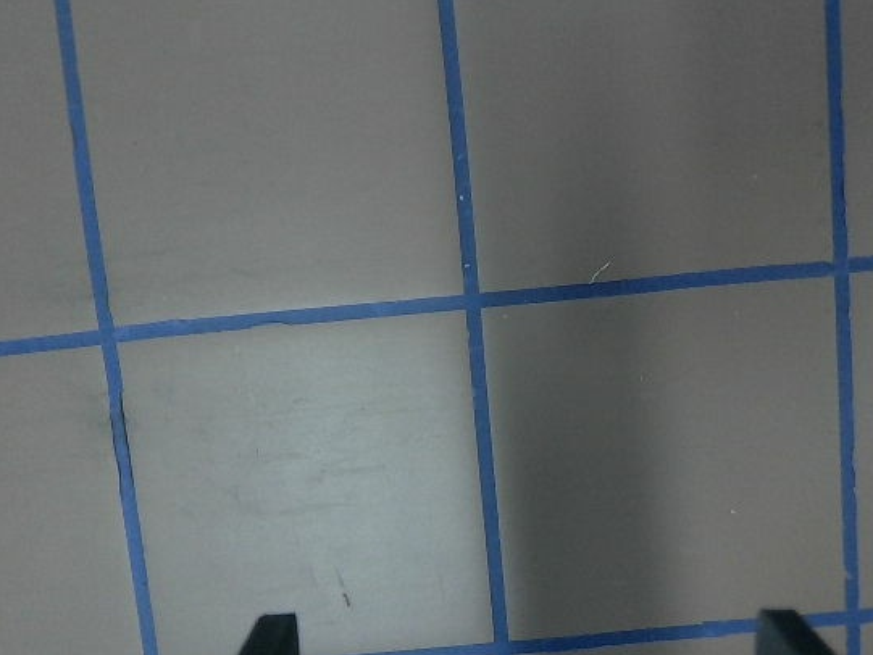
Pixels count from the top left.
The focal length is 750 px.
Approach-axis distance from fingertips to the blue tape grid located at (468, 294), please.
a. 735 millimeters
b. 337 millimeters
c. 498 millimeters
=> b. 337 millimeters
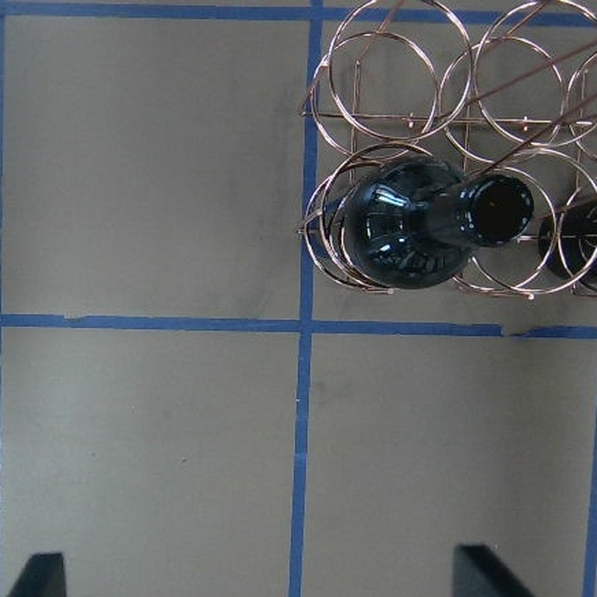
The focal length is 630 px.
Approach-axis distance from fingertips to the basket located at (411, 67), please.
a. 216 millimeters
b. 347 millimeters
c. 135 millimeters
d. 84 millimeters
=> b. 347 millimeters
